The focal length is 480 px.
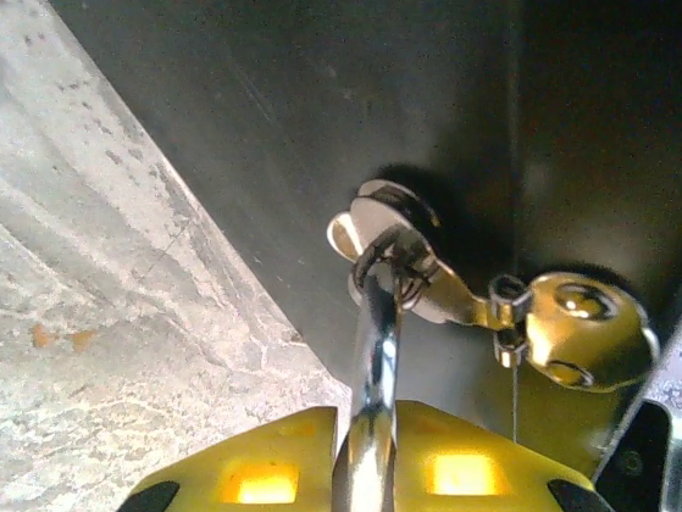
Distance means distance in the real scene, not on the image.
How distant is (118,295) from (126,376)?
2.0 centimetres

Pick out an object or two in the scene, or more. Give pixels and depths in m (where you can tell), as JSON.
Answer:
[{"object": "brass hasp", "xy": [449, 293]}, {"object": "padlock", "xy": [375, 335], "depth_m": 0.064}]

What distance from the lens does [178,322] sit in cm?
11.0

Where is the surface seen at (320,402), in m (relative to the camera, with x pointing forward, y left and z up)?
(0.176, 0.008, -0.054)

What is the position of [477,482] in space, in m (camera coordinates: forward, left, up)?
(0.071, -0.020, -0.034)

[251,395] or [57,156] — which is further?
[251,395]

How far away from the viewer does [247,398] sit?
0.139 m

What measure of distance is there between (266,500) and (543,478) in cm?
3.9

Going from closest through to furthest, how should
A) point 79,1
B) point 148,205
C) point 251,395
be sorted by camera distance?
point 79,1 → point 148,205 → point 251,395

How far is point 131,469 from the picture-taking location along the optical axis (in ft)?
0.372

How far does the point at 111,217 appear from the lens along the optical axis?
88 millimetres

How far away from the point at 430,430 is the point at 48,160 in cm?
7.5

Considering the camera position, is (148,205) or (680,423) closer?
(148,205)

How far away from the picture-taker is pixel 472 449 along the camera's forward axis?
71 mm

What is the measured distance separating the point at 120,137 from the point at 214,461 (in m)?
0.057

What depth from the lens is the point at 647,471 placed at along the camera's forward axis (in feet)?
0.513

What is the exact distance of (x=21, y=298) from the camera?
0.080 m

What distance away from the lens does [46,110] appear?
0.241 ft
